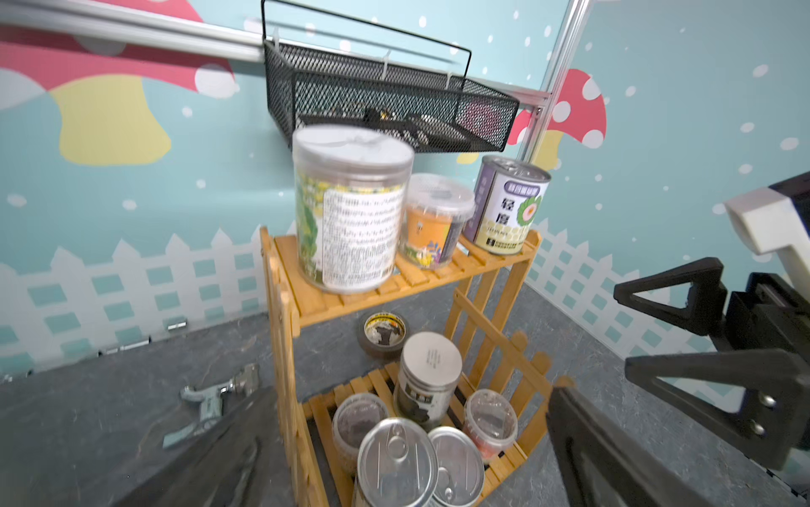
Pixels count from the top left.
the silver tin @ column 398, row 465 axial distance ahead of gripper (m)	0.082
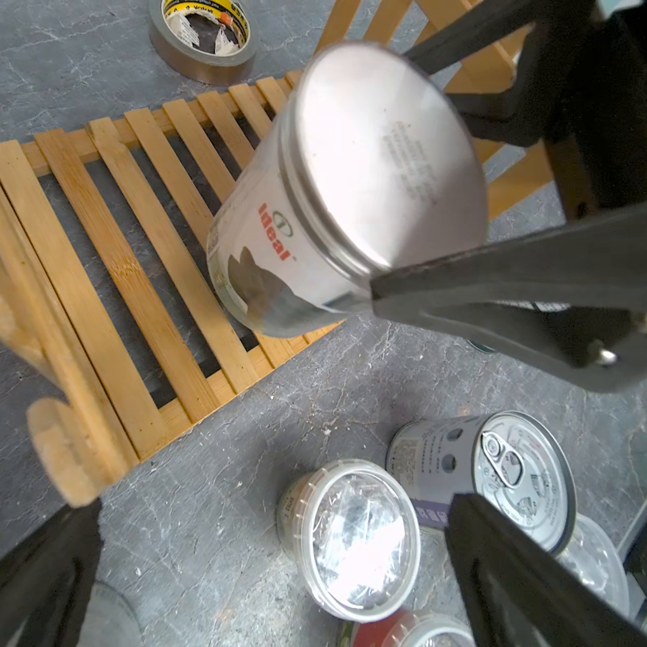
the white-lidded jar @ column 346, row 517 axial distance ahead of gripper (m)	0.061
